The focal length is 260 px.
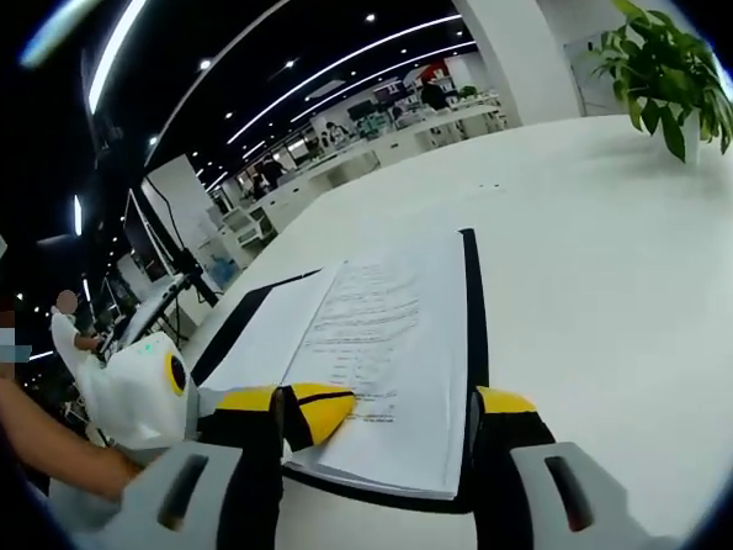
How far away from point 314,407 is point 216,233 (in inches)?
149.33

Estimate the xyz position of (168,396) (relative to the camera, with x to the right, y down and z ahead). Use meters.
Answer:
(-0.116, 0.069, 0.106)

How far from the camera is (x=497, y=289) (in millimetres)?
228

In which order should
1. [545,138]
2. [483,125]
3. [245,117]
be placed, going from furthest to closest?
1. [245,117]
2. [483,125]
3. [545,138]

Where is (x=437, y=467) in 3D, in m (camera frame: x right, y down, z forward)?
(0.041, 0.113, 0.118)

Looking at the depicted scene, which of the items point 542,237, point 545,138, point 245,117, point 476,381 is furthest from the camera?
point 245,117

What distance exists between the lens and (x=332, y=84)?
498.4cm

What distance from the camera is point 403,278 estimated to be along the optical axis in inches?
11.89

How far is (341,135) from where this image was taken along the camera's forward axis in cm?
533.4

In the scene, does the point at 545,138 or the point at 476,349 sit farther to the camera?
the point at 545,138

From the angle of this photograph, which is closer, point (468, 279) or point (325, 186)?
point (468, 279)

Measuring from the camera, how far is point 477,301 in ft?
0.742

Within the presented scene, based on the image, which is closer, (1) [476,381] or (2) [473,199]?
(1) [476,381]

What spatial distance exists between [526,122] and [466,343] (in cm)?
269.7

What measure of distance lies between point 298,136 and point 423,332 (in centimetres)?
632.8

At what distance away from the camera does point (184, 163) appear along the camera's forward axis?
357.3 cm

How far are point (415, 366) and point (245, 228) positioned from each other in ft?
10.854

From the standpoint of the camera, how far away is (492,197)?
381mm

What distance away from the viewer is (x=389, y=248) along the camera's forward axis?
0.385 m

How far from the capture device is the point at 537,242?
247 millimetres

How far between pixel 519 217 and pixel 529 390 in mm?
245

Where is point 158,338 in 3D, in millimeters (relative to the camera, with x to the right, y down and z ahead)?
(-141, 42, 130)

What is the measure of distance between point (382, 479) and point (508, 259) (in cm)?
23.9
